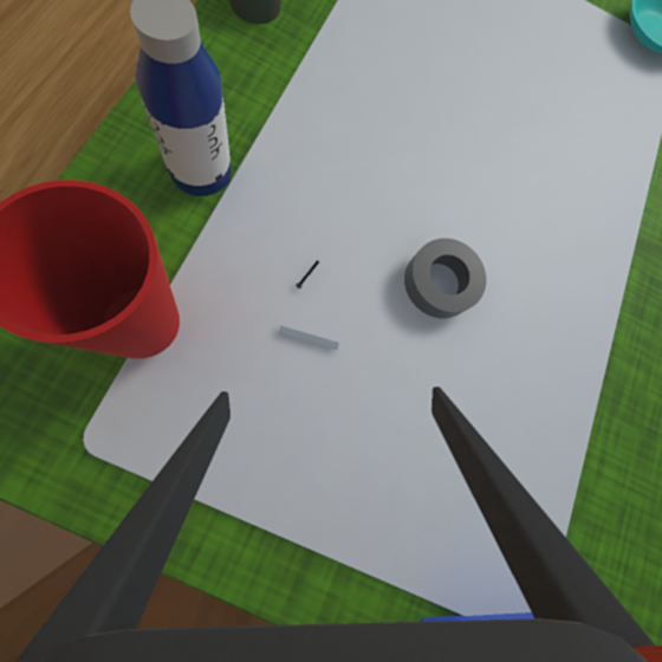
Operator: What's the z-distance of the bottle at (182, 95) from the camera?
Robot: Roughly 22.0 centimeters
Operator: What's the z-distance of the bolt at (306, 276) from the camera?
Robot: Roughly 30.4 centimeters
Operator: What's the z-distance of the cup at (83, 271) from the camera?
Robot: Roughly 23.4 centimeters
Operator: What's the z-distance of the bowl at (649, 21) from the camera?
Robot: Roughly 42.8 centimeters
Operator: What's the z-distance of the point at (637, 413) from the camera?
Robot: Roughly 33.2 centimeters
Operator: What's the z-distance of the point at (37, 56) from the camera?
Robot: Roughly 59.5 centimeters
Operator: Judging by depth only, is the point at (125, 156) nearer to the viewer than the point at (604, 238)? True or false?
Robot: True
